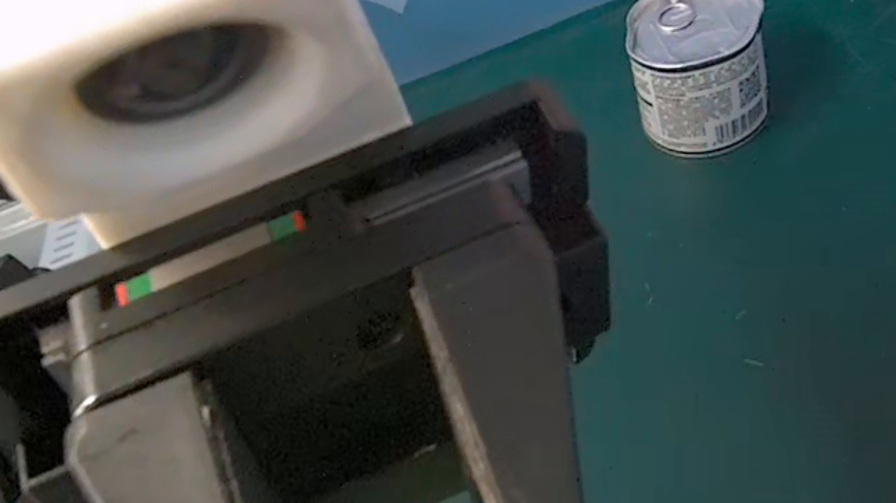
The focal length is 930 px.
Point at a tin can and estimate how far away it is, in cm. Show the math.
Location: (696, 22)
Endpoints: (631, 67), (763, 62)
Size in pixels = sqrt((763 - 631)^2 + (67 - 62)^2) = 132 px
True size ≈ 6.9 cm
Distance = focal length * true size / size in pixels = 930 * 6.9 / 132 = 48.6 cm
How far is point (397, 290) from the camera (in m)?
0.14
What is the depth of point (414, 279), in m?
0.14
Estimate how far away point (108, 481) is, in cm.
13.0
